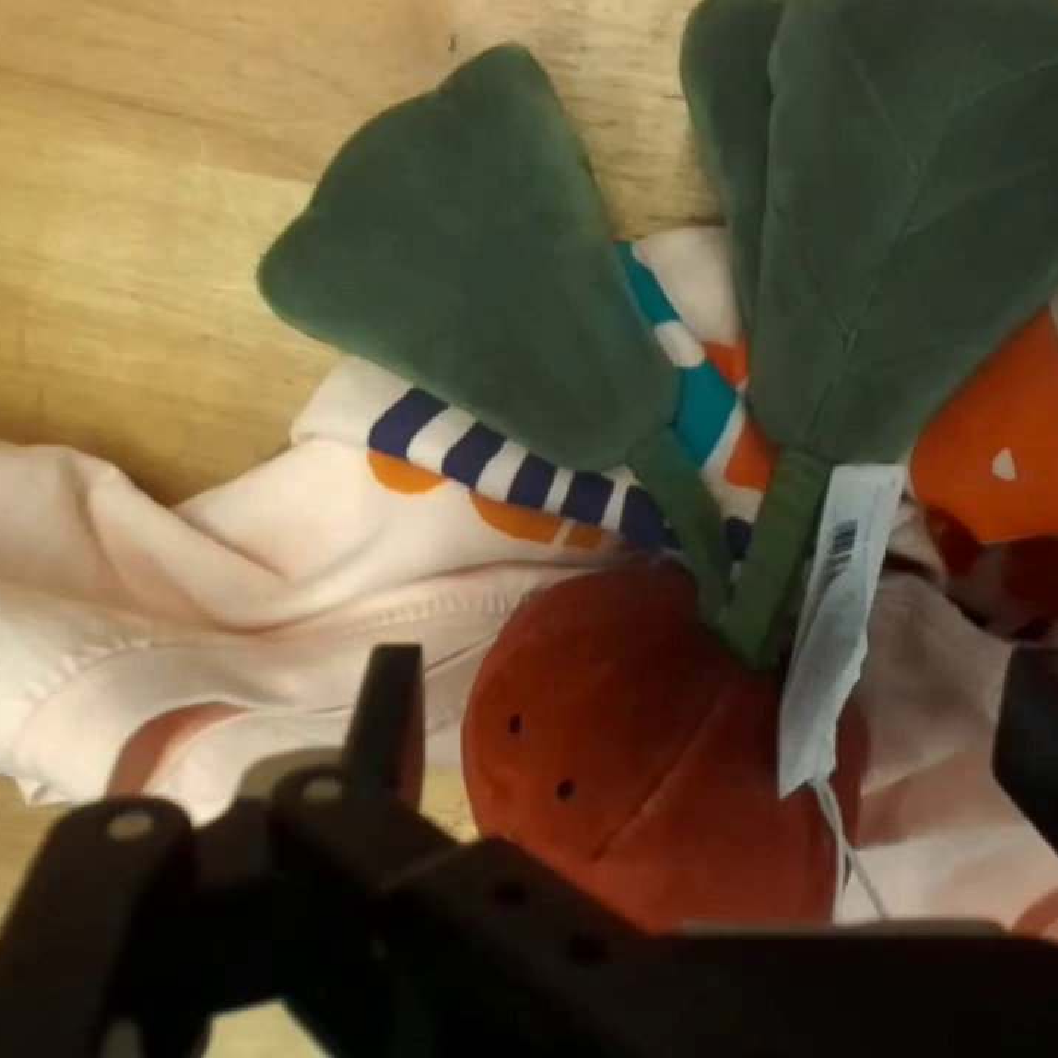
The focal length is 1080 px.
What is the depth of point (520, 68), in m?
0.20
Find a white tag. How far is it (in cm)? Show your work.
Pixel: (869, 482)
Edges: (796, 788), (871, 464)
Span in the image = √((871 - 796)² + (788 - 464)²) = 333 px
Real span ≈ 5.6 cm
Depth = focal length · real span / span in the image = 1080 · 5.6 / 333 = 18.2 cm
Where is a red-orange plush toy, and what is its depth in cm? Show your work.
Pixel: (620, 717)
Edges: (463, 756), (774, 740)
Span in the image = √((774 - 463)² + (756 - 740)²) = 311 px
Real span ≈ 5.5 cm
Depth = focal length · real span / span in the image = 1080 · 5.5 / 311 = 19.1 cm
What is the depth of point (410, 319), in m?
0.19
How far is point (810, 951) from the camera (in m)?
0.09
